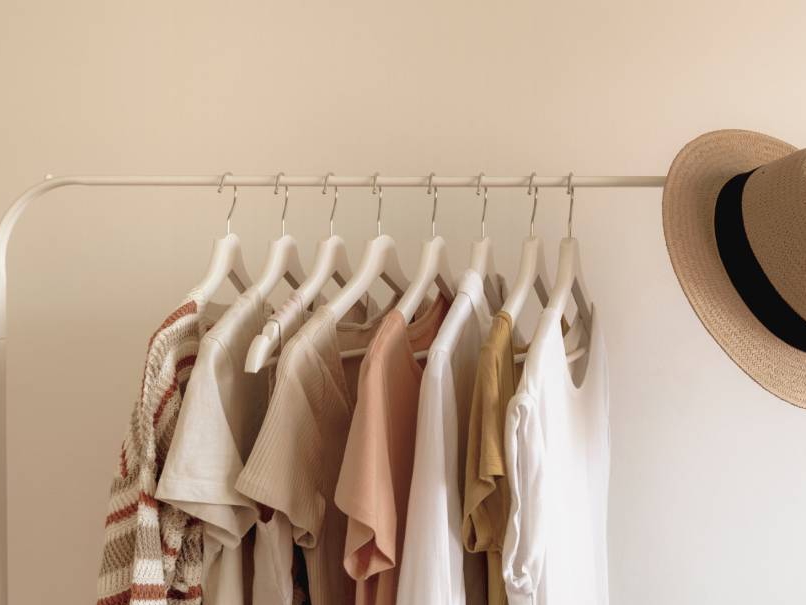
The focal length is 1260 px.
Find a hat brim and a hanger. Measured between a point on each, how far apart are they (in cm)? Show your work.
Hat brim: at (723, 298), depth ≈ 134.9 cm
Hanger: at (307, 291), depth ≈ 138.1 cm
Difference in the image plane ≈ 45.1 cm
Depth difference = 138.1 - 134.9 = 3.2 cm
Straight-line distance = sqrt(difference in the image plane^2 + depth difference^2) = sqrt(45.1^2 + 3.2^2) = 45.2 cm
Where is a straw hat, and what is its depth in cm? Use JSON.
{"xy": [789, 261], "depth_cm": 128.8}
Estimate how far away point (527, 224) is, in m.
1.743
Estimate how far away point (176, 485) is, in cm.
124.2
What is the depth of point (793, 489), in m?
1.730
